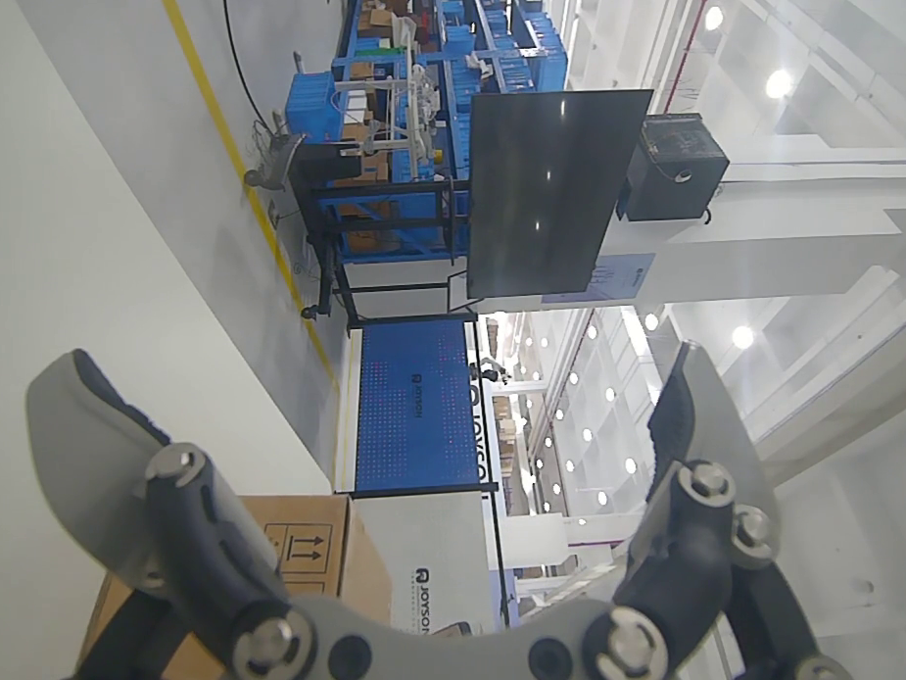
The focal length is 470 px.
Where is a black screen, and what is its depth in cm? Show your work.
Location: (550, 189)
Edge pixels: (470, 192), (618, 196)
Size in the image = sqrt((618 - 470)^2 + (196 - 192)^2) = 148 px
Real size: about 78.4 cm
Distance = focal length * real size / size in the image = 470 * 78.4 / 148 = 249.0 cm
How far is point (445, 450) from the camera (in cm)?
341.2
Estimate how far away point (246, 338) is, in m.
2.009
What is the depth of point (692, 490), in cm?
7.9
